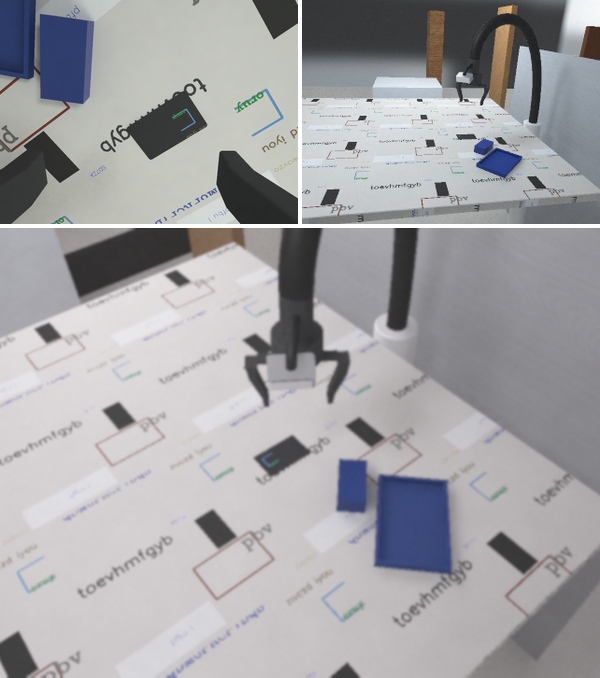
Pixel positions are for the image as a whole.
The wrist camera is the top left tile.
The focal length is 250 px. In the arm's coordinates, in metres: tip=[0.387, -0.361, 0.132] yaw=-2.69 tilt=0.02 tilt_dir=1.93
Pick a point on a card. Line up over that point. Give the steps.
Card: pixel (167, 125)
Going straight down, the gripper lands at: (144, 84)
Gap right in the picture ≈ 0.027 m
Gap up in the picture ≈ -0.052 m
Picture right, in the arm's axes = (cos(yaw), sin(yaw)) = (cos(-2.69), sin(-2.69)) = (-0.900, -0.436)
Picture up, in the arm's axes = (-sin(yaw), cos(yaw)) = (0.436, -0.900)
Move = gap right × picture right + gap up × picture up = 0.027 × (-0.900, -0.436) + (-0.052) × (0.436, -0.900) = (-0.047, 0.035) m
Goal = tip + move = (0.387, -0.361) + (-0.047, 0.035) = (0.340, -0.326) m
Distance to move = √((-0.047)² + 0.035²) = 0.059 m
Lined up to begin with (within 0.02 m)? 0.059 ≥ 0.02, so no
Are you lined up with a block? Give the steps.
Block: pixel (66, 58)
Going straight down, the gripper lands at: (144, 84)
Gap right in the picture ≈ -0.079 m
Gap up in the picture ≈ 0.033 m
Picture right, in the arm's axes = (cos(yaw), sin(yaw)) = (cos(-2.69), sin(-2.69)) = (-0.900, -0.436)
Picture up, in the arm's axes = (-sin(yaw), cos(yaw)) = (0.436, -0.900)
Move = gap right × picture right + gap up × picture up = -0.079 × (-0.900, -0.436) + 0.033 × (0.436, -0.900) = (0.085, 0.005) m
Goal = tip + move = (0.387, -0.361) + (0.085, 0.005) = (0.472, -0.356) m
Distance to move = √(0.085² + 0.005²) = 0.085 m
Lined up (within 0.02 m)? 0.085 ≥ 0.02, so no
